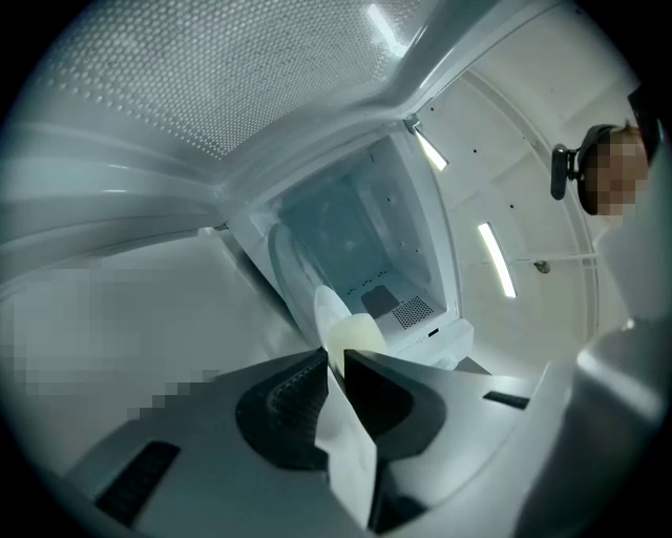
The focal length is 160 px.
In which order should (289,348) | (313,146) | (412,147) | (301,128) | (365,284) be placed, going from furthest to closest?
(365,284) → (289,348) → (412,147) → (313,146) → (301,128)

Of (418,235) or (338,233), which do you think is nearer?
(418,235)

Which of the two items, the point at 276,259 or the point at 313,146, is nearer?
the point at 313,146

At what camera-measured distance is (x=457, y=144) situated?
1840mm

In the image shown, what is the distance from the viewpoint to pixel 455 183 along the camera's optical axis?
7.964 feet

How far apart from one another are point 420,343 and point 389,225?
252mm

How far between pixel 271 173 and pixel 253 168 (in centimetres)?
2.1

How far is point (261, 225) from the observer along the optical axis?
0.543 ft

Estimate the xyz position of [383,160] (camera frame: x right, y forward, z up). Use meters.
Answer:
(0.063, 0.177, 0.143)

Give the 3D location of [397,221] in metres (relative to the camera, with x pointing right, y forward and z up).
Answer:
(0.123, 0.292, 0.096)

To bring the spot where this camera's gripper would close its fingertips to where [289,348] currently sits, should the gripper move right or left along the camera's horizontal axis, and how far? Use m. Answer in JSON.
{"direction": "left", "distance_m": 0.065}

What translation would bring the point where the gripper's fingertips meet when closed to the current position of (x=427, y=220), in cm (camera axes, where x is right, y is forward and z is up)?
(10.7, 6.5, 11.5)

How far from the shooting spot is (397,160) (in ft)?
0.504

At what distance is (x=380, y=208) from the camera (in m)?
0.329

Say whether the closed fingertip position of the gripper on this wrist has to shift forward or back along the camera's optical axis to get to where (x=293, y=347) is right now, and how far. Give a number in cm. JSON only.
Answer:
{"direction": "forward", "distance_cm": 8.2}

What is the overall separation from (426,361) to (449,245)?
0.657ft

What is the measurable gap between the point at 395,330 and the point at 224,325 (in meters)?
0.260

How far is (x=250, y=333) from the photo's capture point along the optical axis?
0.139 m

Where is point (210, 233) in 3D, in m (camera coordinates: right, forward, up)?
(-0.140, 0.149, 0.041)

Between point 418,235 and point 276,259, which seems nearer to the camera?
point 276,259

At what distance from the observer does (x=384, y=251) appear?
0.430 meters

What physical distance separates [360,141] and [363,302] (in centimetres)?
32.8

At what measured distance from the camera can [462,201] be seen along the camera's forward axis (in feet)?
8.226

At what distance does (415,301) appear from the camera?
295 millimetres

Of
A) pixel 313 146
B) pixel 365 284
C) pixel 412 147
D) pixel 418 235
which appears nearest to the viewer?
pixel 313 146

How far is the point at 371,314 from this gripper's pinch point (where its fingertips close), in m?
0.237

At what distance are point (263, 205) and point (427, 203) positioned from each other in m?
0.189
